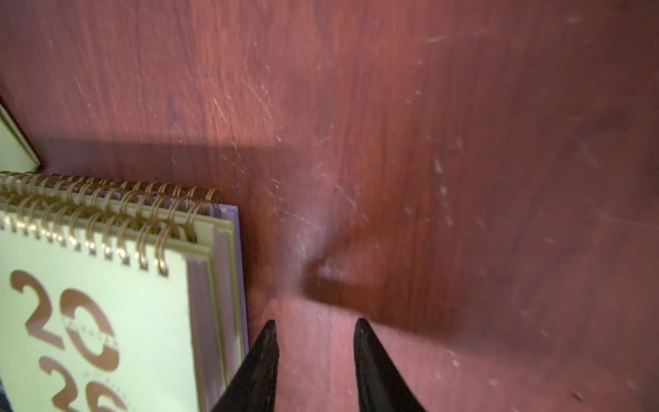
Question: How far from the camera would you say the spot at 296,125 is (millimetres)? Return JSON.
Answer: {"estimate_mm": 92}

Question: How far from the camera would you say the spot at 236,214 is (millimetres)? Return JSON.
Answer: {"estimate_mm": 106}

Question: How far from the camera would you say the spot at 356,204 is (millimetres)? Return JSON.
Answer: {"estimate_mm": 92}

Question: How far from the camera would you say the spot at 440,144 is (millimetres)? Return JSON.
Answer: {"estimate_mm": 79}

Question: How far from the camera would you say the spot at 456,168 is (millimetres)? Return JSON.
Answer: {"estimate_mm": 80}

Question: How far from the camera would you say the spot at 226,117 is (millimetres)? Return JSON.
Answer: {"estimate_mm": 99}

